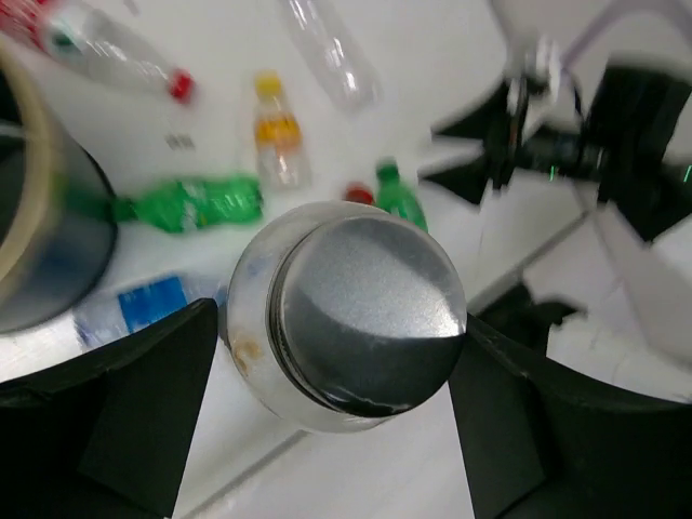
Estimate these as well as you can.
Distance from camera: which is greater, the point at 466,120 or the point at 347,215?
point at 466,120
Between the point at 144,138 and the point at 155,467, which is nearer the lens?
point at 155,467
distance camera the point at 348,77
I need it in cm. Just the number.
60.6
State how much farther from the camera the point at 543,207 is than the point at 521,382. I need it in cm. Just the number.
64.5
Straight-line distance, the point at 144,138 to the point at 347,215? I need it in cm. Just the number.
47.4
